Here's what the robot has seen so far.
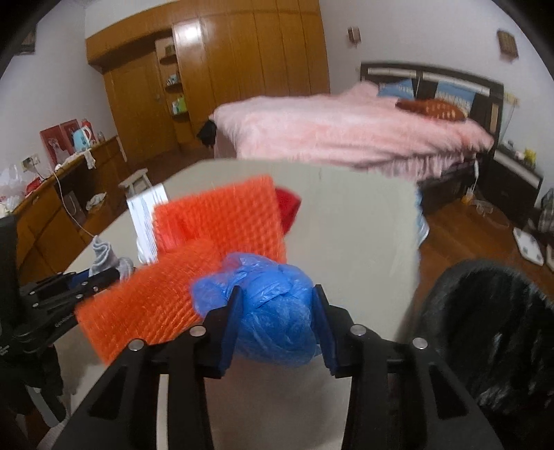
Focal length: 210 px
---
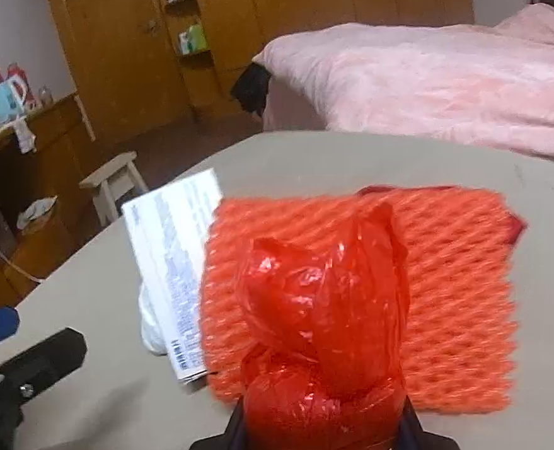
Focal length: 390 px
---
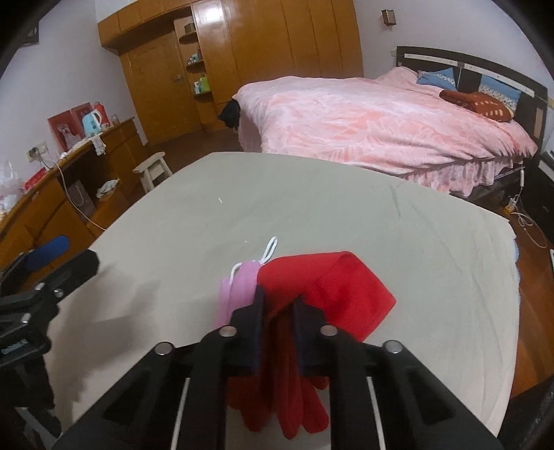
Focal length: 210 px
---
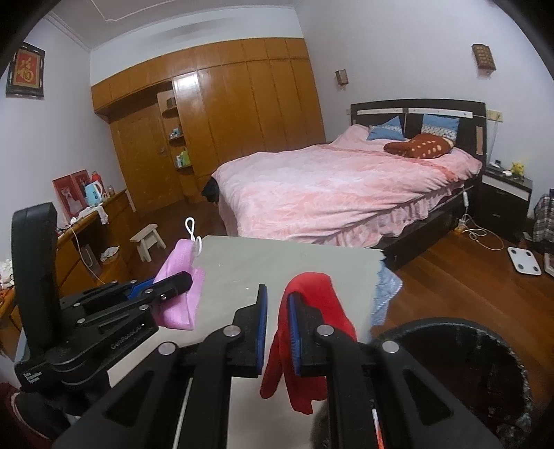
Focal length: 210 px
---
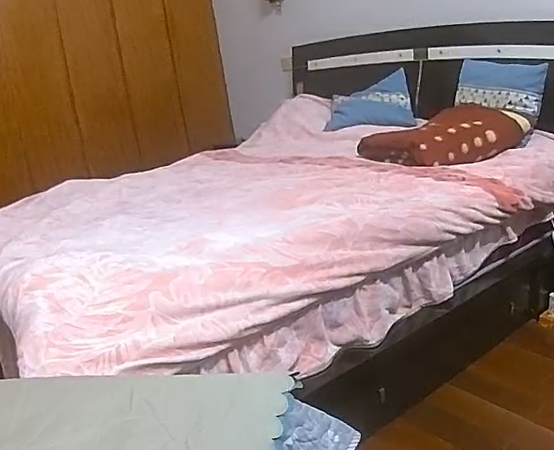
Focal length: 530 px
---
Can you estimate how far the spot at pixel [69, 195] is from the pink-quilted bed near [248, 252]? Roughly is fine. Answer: Roughly 49 inches
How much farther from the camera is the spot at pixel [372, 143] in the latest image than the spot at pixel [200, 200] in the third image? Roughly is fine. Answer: 63 inches
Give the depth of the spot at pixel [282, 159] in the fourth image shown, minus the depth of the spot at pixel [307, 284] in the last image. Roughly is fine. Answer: 27 inches
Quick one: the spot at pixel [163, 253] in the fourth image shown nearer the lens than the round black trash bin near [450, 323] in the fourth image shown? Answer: No
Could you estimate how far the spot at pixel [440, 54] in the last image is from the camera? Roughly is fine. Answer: Roughly 93 inches
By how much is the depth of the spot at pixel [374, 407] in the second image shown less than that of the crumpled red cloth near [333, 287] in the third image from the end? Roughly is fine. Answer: 1 inch
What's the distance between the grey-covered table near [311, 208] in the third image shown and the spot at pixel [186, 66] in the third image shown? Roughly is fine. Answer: Roughly 127 inches
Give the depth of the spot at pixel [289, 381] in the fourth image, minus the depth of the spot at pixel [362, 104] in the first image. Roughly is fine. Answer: -47 inches
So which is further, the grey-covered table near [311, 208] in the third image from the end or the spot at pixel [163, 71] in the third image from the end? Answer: The spot at pixel [163, 71] in the third image from the end
